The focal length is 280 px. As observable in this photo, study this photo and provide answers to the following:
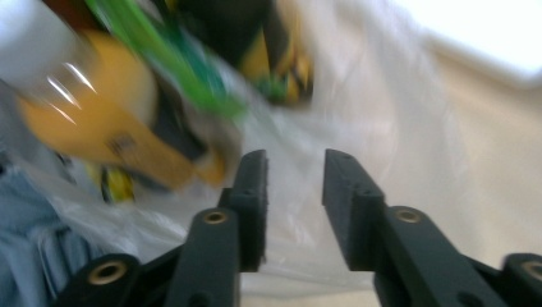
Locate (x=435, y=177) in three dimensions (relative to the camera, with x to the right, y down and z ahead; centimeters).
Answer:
(12.6, 1.8, 21.2)

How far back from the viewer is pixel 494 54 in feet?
0.822

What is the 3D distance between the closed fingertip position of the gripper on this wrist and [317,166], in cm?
12.2

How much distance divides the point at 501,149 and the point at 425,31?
5.30 inches

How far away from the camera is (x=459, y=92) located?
0.239 meters

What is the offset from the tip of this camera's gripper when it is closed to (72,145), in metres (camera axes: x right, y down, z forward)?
(-0.095, -0.010, 0.007)

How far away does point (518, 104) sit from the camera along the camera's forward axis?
22.6cm

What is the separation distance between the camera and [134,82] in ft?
0.427

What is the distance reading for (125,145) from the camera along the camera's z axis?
0.442 ft

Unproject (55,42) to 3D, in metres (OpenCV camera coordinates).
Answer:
(-0.081, -0.042, 0.103)

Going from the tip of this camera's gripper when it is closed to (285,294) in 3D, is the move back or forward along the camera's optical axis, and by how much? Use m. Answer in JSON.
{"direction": "forward", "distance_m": 0.088}

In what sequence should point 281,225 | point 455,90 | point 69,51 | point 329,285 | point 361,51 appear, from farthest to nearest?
point 361,51, point 455,90, point 281,225, point 329,285, point 69,51

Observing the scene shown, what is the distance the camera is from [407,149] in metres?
0.226

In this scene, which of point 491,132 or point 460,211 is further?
point 491,132

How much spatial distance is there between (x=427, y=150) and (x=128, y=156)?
0.705 feet

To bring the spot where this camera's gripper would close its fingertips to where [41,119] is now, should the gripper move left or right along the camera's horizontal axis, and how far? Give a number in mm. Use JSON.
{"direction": "left", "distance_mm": 102}

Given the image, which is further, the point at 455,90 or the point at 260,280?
the point at 455,90

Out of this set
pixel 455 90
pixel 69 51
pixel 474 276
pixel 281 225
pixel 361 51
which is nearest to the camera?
pixel 474 276

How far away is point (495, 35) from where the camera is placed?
25.9 cm

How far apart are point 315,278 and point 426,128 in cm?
15.1

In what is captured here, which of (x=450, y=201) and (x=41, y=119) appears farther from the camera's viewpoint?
(x=450, y=201)

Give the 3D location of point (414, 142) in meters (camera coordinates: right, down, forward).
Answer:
(0.118, -0.009, 0.227)

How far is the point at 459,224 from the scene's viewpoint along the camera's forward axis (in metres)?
0.196

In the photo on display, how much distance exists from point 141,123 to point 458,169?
0.222 m

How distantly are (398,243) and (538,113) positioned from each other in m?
0.250

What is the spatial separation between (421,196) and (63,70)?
0.748 feet

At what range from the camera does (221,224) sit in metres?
0.066
